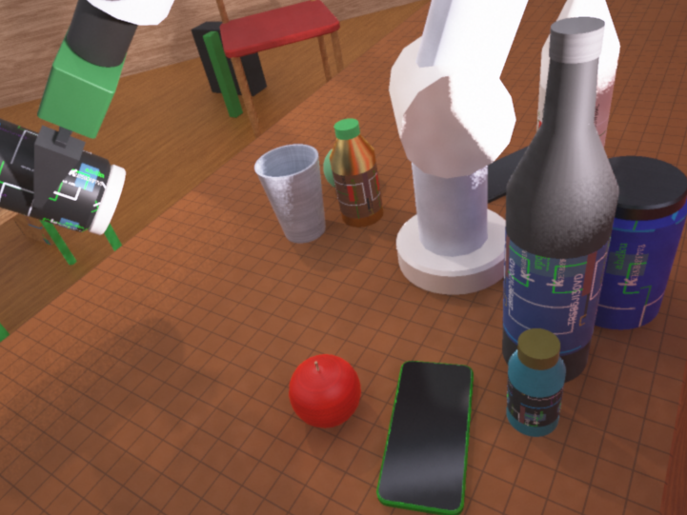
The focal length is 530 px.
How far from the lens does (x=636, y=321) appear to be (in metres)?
0.497

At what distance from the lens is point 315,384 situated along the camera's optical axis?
0.452 m

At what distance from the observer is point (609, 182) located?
0.363 metres

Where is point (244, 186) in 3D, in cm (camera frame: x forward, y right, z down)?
(84.4, -15.7, -11.3)

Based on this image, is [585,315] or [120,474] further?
[120,474]

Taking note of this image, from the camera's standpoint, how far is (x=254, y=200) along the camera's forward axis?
2.644ft

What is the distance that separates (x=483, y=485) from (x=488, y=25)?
1.199 feet

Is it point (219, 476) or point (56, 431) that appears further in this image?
point (56, 431)

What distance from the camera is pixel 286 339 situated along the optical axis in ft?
1.892

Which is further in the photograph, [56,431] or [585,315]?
[56,431]

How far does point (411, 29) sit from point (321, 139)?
532 millimetres

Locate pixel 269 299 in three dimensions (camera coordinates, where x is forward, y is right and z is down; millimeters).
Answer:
(631, -88, 50)

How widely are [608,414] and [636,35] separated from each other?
86.6cm

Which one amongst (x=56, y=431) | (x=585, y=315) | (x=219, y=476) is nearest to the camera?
(x=585, y=315)

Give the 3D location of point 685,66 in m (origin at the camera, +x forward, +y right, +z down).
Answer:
(0.894, 0.571, -0.320)

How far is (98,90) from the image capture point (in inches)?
16.78

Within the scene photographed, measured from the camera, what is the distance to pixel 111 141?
265.4cm

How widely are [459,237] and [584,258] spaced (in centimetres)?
18.6

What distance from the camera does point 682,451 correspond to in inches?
40.32

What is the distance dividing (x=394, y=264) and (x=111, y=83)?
35.7cm

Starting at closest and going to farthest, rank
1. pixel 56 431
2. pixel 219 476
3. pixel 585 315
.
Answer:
pixel 585 315, pixel 219 476, pixel 56 431

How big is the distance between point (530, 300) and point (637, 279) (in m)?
0.114

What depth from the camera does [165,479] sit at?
473 millimetres
